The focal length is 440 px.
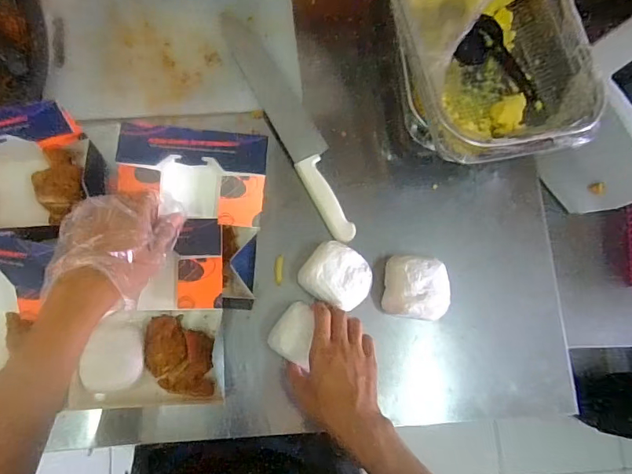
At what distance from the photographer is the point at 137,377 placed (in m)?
0.502

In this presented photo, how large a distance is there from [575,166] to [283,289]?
0.470 m

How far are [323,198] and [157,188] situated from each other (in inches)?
8.60

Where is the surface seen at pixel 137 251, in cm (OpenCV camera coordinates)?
(-17.1, 1.4, 40.0)

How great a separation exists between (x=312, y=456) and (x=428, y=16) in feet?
1.799

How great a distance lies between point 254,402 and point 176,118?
15.26 inches

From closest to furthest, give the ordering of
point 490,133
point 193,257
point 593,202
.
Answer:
point 193,257 → point 490,133 → point 593,202

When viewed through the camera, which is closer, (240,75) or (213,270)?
(213,270)

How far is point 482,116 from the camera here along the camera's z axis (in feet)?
1.936

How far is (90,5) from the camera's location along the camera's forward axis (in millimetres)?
586

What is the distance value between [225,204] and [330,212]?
150mm

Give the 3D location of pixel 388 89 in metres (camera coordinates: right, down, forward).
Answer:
(0.099, -0.217, 0.688)

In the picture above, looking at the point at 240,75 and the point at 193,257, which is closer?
the point at 193,257

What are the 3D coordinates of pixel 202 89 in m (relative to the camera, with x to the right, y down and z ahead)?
(-0.159, -0.202, 0.600)

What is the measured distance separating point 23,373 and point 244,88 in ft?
1.478

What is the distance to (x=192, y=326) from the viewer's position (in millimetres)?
544

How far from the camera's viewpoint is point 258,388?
550 millimetres

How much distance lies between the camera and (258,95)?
612 mm

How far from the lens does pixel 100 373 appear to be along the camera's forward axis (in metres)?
0.482

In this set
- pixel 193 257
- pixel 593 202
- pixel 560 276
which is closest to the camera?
pixel 193 257

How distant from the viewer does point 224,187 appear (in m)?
0.514

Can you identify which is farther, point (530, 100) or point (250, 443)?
point (530, 100)

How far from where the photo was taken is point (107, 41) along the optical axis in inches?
23.03
